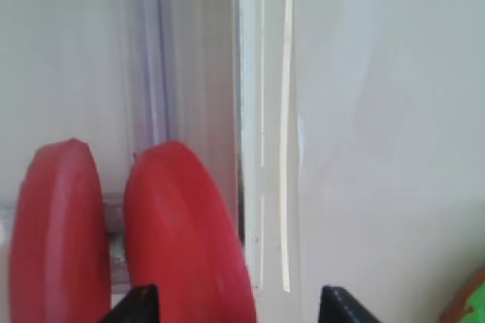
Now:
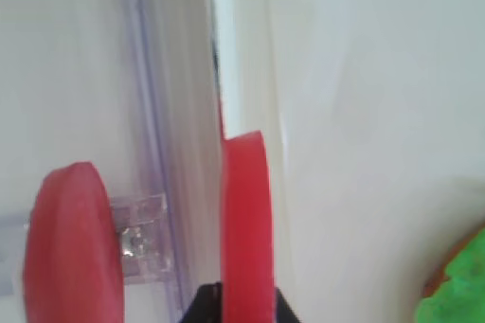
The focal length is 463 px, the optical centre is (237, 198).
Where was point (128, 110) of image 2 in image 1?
[135, 95]
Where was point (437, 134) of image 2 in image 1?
[464, 151]
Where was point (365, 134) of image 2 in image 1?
[389, 144]
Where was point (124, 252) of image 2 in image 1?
[115, 255]
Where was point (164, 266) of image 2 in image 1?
hidden
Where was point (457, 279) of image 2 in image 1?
[481, 311]
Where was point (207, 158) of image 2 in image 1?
[217, 157]
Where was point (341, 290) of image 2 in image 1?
hidden
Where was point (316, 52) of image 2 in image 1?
[345, 51]
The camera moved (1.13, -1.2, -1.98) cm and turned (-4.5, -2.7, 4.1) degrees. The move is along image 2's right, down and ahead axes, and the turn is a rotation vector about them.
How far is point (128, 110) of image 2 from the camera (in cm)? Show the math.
Match in image 1: (135, 95)
Lens distortion: small
With the camera's turn undone = (135, 95) rotated by (4.5, 2.7, -4.1) degrees = (147, 64)
Disparity in y = 64 − 110 = -46 px
Pixels from centre = 64 − 198 = -134 px
Depth = (focal length × move down − pixels from centre × move ahead) / disparity = (463 × (-1.2) − (-134) × (-1.98)) / (-46) = (-555.6 − 265.32) / (-46) = -820.92 / (-46) = 17.8 cm
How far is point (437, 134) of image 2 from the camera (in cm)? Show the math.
Match in image 1: (464, 151)
Lens distortion: small
With the camera's turn undone = (464, 151) rotated by (4.5, 2.7, -4.1) degrees = (489, 95)
Disparity in x = 489 − 437 = 52 px
Pixels from centre = 489 − 237 = 252 px
Depth = (focal length × move right − pixels from centre × move ahead) / disparity = (463 × 1.13 − 252 × (-1.98)) / 52 = (523.19 − (-498.96)) / 52 = 1022.15 / 52 = 19.7 cm
